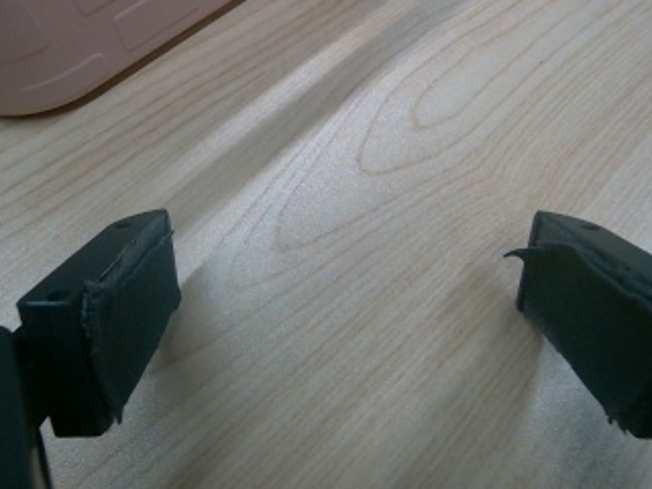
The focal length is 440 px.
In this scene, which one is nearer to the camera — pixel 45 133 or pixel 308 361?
pixel 308 361

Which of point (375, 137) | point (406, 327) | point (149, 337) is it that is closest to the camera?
point (149, 337)

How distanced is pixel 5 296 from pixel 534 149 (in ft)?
0.45

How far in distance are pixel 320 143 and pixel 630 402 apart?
0.283ft

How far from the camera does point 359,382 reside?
93 mm

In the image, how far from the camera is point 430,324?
0.325 ft

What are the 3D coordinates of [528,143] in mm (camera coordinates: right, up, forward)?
(55, 27, 121)

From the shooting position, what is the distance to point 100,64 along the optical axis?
11.5cm

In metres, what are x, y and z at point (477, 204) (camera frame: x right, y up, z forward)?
(0.038, 0.010, 0.112)

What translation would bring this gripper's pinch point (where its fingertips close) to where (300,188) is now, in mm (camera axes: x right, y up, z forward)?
(-14, 16, 1)

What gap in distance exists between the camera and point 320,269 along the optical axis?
0.10 meters

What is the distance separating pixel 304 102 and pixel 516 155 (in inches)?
2.34

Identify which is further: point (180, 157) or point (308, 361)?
point (180, 157)

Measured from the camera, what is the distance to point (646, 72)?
133mm

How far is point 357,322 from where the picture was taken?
99 mm

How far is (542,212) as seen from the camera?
0.09 meters

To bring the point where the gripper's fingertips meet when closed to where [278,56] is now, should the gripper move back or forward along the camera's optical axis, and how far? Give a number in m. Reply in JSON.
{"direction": "forward", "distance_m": 0.020}

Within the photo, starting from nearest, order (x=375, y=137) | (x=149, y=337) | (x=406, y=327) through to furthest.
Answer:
(x=149, y=337) < (x=406, y=327) < (x=375, y=137)

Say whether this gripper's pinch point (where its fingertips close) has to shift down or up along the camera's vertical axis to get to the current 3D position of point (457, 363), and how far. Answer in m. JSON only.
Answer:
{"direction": "down", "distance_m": 0.024}

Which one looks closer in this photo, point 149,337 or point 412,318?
point 149,337

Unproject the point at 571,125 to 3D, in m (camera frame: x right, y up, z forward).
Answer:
(0.068, 0.033, 0.124)

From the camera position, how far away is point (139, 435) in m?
0.09

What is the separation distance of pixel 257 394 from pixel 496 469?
0.163ft

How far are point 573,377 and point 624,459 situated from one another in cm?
1.7

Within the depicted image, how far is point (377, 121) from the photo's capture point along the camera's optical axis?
0.401ft

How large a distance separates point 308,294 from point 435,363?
31 millimetres

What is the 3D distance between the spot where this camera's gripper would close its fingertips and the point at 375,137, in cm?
3.3
